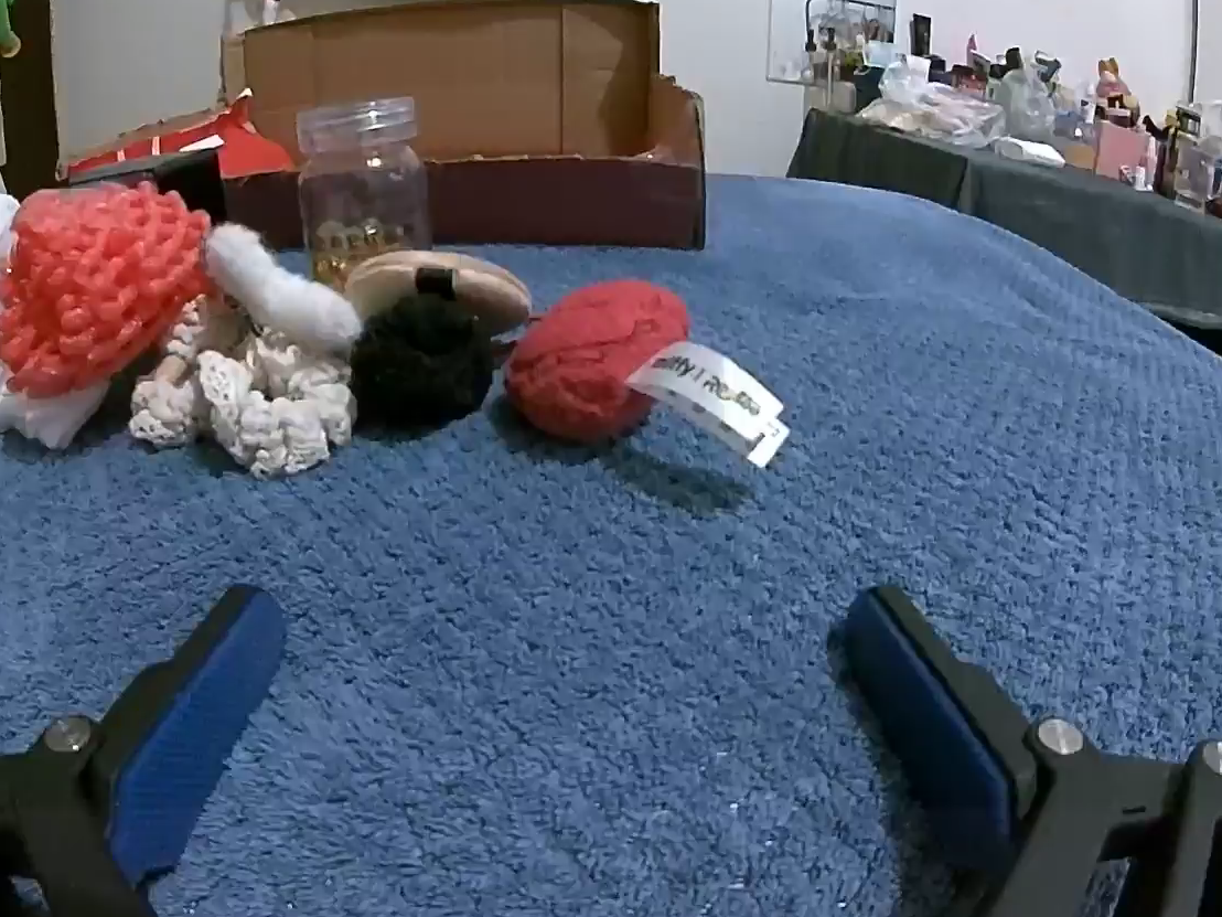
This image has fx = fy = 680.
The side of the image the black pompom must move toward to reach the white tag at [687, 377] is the right.
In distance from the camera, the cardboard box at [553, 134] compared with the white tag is farther.
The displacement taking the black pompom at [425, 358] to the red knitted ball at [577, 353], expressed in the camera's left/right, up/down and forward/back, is 35 millimeters right, 1 millimeter up and 5 millimeters back.
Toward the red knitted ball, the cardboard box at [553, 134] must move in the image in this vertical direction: down.
